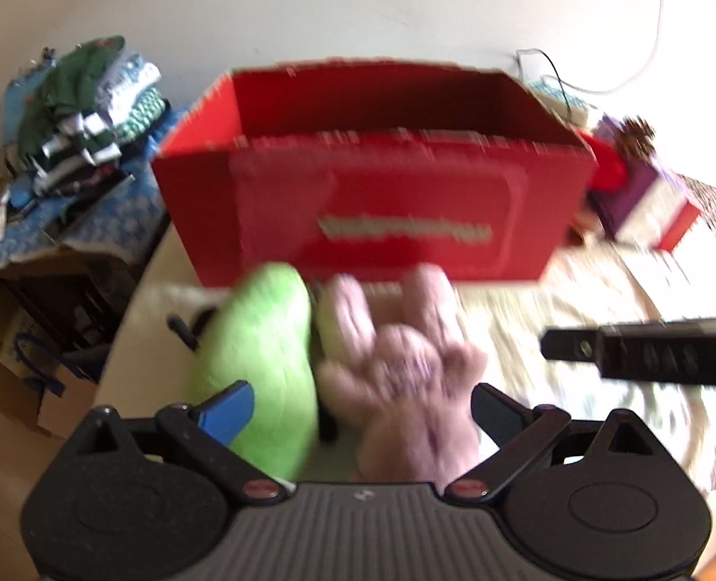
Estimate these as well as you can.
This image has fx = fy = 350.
(1) the pink plush at (404, 363) further than 130 mm from cam
Answer yes or no.
Solution: yes
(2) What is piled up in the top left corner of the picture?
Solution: It is a heap of folded or crumpled clothes and fabric.
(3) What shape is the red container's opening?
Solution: Its opening is roughly rectangular.
(4) Estimate how far from the lens point (321, 175) is. I need it in millimeters. Just the number.
Solution: 197
(5) the depth at point (233, 147) (millimeters)? Just the number.
Solution: 178
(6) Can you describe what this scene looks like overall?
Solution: A robot gripper is held over a table covered with a pale cloth, with a green plush toy and a pink plush toy near its jaws. An open red box stands behind the toys. A pile of fabric is off to the left, and some assorted items sit to the right near a pale wall.
(7) What's the range from the camera to the green plush at (261, 358) (millimeters)? Just the number.
Solution: 162
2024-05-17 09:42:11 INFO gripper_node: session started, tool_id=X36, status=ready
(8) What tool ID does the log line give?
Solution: The tool ID in the log line is X36.
